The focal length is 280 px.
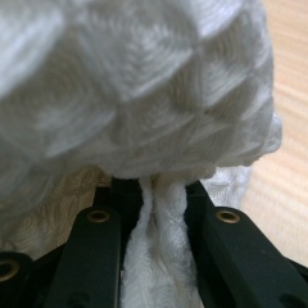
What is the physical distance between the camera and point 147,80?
52mm

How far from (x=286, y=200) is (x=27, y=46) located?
14.8 cm

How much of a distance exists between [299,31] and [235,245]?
20.8 centimetres

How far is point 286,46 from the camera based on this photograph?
20.8cm

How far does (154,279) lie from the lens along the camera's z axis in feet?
0.244

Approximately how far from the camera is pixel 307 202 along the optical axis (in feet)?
0.505

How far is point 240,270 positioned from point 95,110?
0.041 m

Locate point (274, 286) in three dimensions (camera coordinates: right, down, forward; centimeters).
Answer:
(2.1, 2.4, 5.2)

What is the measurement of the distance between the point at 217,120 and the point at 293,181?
11.3cm

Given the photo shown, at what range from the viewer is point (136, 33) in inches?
1.95

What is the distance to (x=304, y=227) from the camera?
0.147m

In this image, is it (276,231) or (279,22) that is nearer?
(276,231)

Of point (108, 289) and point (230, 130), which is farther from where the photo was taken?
point (230, 130)

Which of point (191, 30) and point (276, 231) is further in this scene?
point (276, 231)

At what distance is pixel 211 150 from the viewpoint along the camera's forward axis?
0.243 ft

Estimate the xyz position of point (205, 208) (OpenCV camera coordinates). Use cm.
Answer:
(1.4, 1.5, 7.8)

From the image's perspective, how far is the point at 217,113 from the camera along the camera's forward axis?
2.54 inches

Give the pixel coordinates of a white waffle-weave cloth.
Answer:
(44, 90)
